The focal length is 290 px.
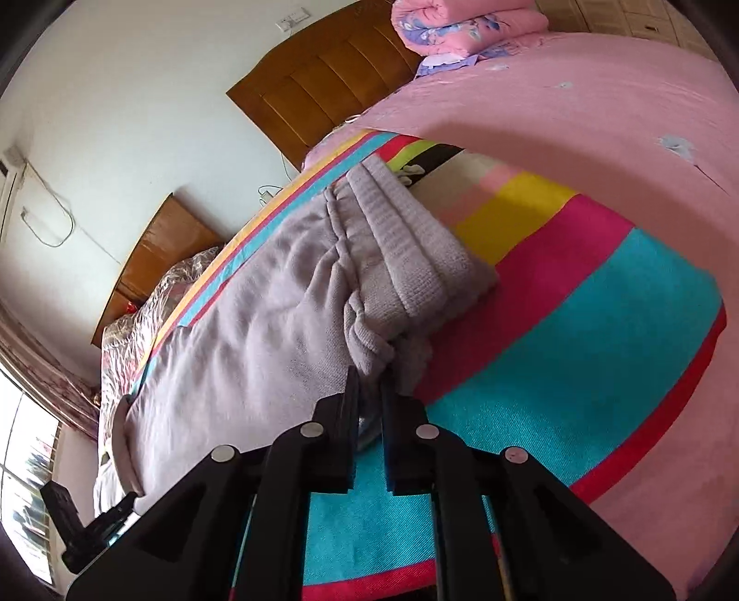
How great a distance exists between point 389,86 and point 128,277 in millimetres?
1966

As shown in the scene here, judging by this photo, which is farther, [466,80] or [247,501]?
[466,80]

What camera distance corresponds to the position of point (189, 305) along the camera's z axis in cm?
46.1

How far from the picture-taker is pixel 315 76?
1.033 m

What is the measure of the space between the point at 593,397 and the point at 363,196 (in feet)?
0.614

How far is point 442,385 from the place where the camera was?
12.8cm

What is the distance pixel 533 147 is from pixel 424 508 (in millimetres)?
413

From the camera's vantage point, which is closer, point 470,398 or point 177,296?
point 470,398

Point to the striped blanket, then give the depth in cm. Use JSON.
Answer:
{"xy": [578, 333], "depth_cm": 10.1}

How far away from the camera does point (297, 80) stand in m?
1.033

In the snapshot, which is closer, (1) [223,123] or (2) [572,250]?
(2) [572,250]

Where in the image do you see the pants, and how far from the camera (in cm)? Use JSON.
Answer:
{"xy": [259, 324], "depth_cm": 20.7}

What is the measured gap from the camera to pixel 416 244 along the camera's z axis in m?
0.147

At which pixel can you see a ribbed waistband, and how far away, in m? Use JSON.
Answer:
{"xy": [416, 250], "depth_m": 0.144}

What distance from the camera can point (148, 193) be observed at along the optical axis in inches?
47.05

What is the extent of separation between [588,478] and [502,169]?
205 millimetres

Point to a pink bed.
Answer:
(578,102)

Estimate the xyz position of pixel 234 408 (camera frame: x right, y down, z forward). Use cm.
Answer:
(-10.0, 7.4, 18.0)

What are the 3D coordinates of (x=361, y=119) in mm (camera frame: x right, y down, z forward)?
(-44, -782, 1012)

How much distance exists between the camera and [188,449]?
192 millimetres

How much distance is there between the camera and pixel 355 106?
115.8 cm
